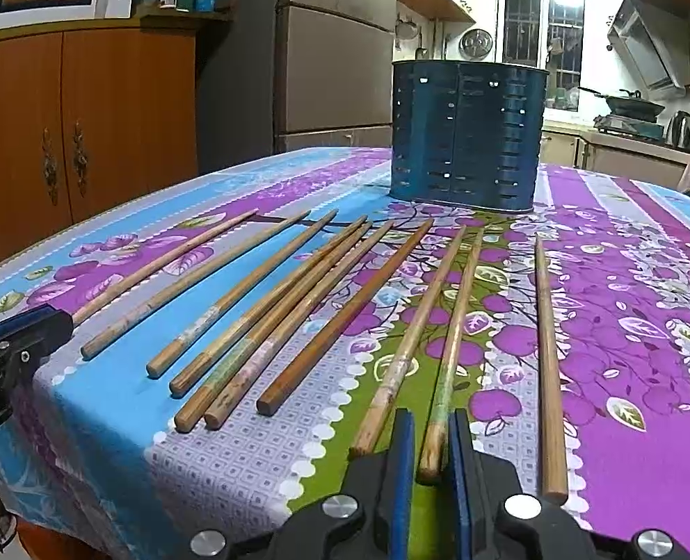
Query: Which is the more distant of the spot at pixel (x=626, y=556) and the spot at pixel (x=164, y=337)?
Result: the spot at pixel (x=164, y=337)
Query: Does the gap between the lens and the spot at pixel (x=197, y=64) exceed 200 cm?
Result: nope
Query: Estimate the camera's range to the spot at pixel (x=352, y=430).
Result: roughly 13 cm
